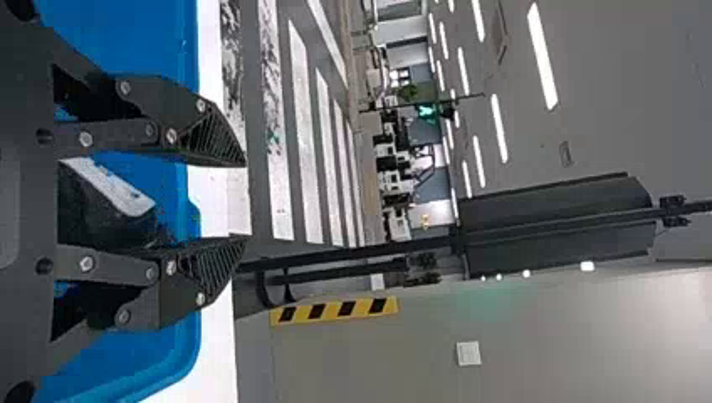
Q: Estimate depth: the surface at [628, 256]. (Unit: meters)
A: roughly 1.460 m
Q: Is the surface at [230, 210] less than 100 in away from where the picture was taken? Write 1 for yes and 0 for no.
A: 1
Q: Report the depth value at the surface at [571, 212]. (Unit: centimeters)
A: roughly 143.4 cm
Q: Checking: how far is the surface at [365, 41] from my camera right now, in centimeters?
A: roughly 768.3 cm
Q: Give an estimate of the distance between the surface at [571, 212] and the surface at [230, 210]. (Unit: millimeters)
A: roughly 1636 mm
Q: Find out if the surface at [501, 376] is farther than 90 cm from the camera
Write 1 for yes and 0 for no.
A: 1
